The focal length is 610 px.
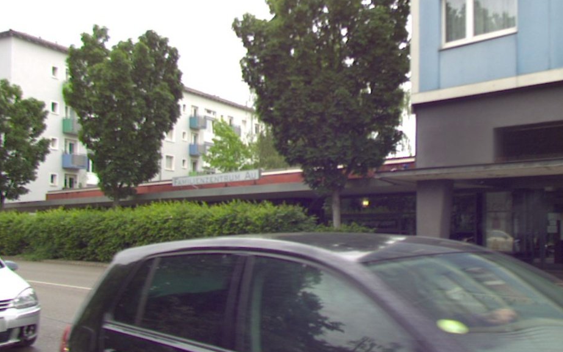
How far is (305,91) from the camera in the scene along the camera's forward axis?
1856 cm

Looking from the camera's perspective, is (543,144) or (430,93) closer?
(430,93)

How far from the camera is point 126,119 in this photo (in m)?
32.1

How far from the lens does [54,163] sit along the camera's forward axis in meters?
49.5

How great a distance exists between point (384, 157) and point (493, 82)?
17.6 ft

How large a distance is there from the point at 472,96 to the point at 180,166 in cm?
4982

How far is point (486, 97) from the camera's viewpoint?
14.7 metres

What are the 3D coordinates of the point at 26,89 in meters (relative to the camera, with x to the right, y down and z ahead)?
(-18.95, -6.20, 47.72)

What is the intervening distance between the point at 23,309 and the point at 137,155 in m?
21.4

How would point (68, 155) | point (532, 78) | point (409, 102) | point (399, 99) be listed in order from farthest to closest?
point (68, 155), point (399, 99), point (409, 102), point (532, 78)

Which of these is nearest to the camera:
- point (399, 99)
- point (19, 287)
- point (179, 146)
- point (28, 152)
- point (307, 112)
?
point (19, 287)

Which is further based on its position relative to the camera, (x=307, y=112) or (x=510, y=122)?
(x=307, y=112)

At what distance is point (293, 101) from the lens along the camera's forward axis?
17.6 meters

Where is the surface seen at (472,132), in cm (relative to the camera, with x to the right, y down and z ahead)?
(479, -105, 1496)

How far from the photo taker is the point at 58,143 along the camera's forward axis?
164 ft

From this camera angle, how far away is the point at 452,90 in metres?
15.2

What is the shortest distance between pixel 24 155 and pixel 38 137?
1755 millimetres

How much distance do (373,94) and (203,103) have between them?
1973 inches

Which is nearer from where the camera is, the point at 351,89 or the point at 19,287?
the point at 19,287

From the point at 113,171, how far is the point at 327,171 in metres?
13.1

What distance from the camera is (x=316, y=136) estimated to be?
18.4 meters

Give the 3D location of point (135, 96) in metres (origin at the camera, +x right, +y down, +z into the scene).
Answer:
(-6.47, -3.46, 28.21)

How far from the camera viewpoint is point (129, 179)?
28356 millimetres
